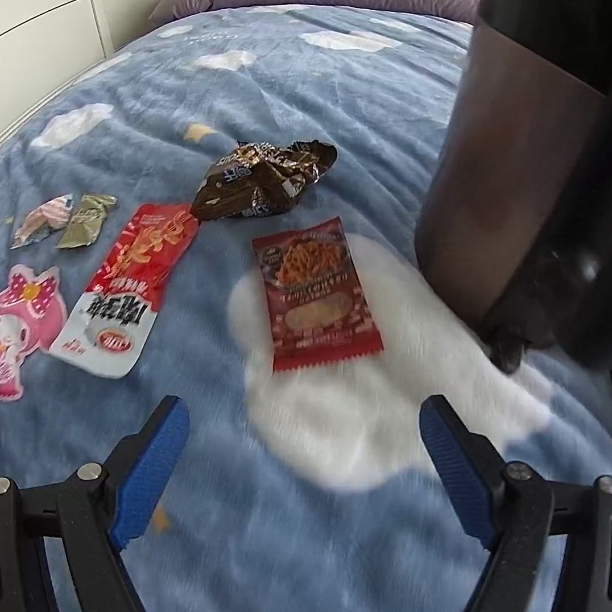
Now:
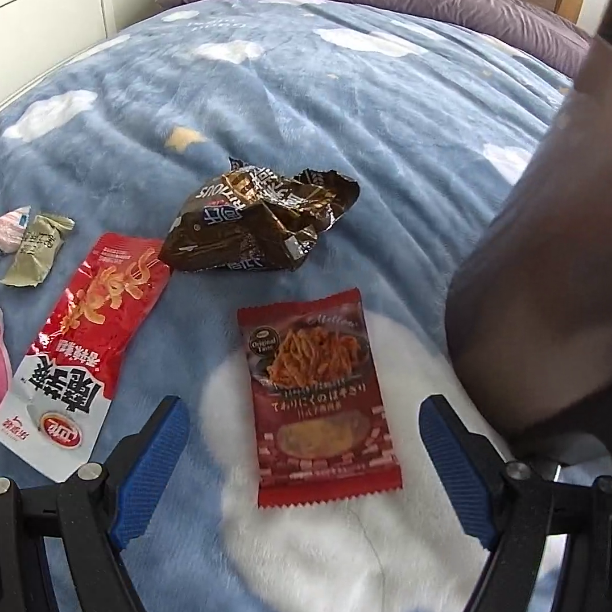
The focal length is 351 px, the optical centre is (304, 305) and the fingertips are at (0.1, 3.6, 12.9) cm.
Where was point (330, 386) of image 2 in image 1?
[322, 279]
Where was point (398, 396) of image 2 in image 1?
[375, 286]
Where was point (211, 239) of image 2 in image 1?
[230, 192]
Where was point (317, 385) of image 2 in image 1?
[312, 280]
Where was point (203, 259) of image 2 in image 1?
[224, 208]
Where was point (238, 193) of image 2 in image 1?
[247, 159]
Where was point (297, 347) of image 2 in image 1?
[296, 257]
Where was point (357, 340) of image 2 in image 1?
[339, 247]
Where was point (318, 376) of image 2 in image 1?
[313, 274]
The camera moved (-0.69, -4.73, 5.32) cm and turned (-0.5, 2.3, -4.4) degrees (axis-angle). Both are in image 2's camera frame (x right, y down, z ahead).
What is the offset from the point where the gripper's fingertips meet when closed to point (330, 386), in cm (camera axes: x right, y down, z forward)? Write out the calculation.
In image 1: (322, 279)
Lens distortion: small
With the camera's turn undone = (322, 279) rotated by (0.5, -2.3, 4.4) degrees = (310, 277)
Disparity in y = 277 - 386 = -109 px
Pixels from centre = 277 - 305 = -28 px
Depth = (focal length * move down - pixels from centre * move ahead) / disparity = (351 * (-4.73) - (-28) * 5.32) / (-109) = (-1660.23 - (-148.96)) / (-109) = -1511.27 / (-109) = 13.9 cm
Right of the camera = (x - centre x) * depth / focal length = (330 - 304) * 13.9 / 351 = 1.0 cm
Down from the camera = (y - centre y) * depth / focal length = (386 - 305) * 13.9 / 351 = 3.2 cm
Offset = (right, down, depth) - fingertips = (1.0, 3.2, 13.9) - (0.1, 3.6, 12.9) = (0.9, -0.4, 1.0) cm
Would closing now pinch that exact spot? maybe
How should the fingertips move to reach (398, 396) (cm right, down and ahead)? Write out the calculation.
In image 1: (375, 286)
Lens distortion: small
With the camera's turn undone = (375, 286) rotated by (0.5, -2.3, 4.4) degrees = (362, 288)
Disparity in y = 288 - 396 = -108 px
Pixels from centre = 288 - 305 = -17 px
Depth = (focal length * move down - pixels from centre * move ahead) / disparity = (351 * (-4.73) - (-17) * 5.32) / (-108) = (-1660.23 - (-90.44)) / (-108) = -1569.79 / (-108) = 14.5 cm
Right of the camera ≈ 4.1 cm
Down from the camera ≈ 4.0 cm
Offset = (right, down, depth) - fingertips = (4.1, 4.0, 14.5) - (0.1, 3.6, 12.9) = (4.0, 0.4, 1.6) cm
Would closing now pinch that exact spot? maybe
